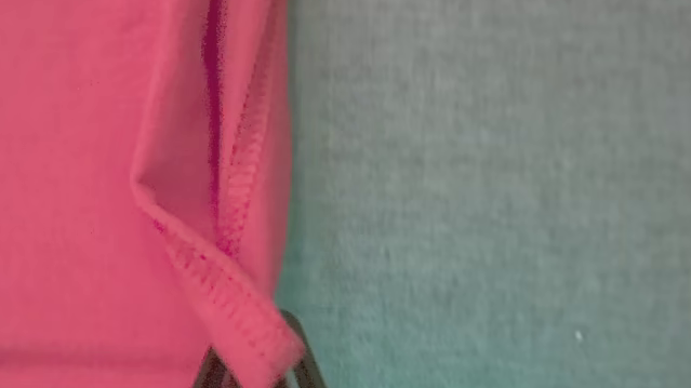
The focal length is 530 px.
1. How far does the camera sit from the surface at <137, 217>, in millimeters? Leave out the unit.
118
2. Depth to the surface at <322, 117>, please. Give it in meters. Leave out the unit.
0.131
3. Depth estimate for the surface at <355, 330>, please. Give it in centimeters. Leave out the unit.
12.0
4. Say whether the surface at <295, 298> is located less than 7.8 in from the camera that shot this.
yes
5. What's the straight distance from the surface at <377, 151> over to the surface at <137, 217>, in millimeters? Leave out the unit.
58
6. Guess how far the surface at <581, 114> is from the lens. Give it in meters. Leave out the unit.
0.134
